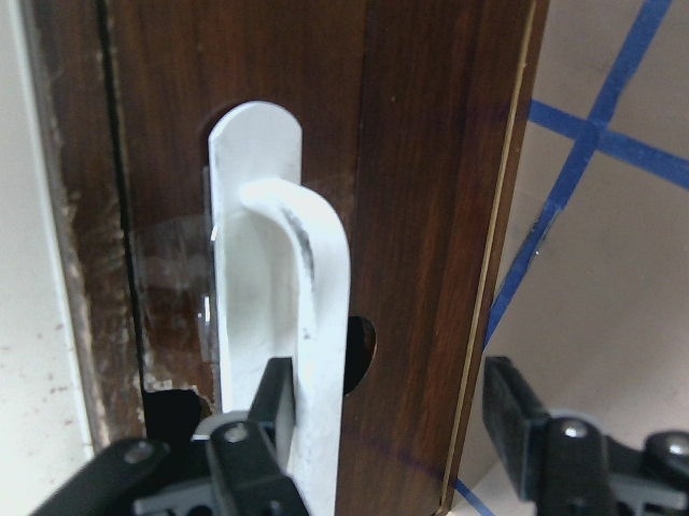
At what distance from the camera does the surface at (226, 361) appear? Say it as you would aloud.
Fifteen centimetres.
Determine the additional camera distance of the surface at (491, 478) over the surface at (25, 167). Say it as you would aloud.
Twenty centimetres.
What's nearer the camera in this picture, the surface at (291, 276) or the surface at (107, 142)?
The surface at (107, 142).
Camera-to-handle @ (312, 323) range? Say it as you would aloud.
Thirteen centimetres.
What depth would a depth sensor at the camera report for the surface at (529, 482)? Say it as you would aloud.
Eleven centimetres.
Tell me the distance between the camera and the surface at (374, 339). Say it as you would aloud.
Twenty-one centimetres.
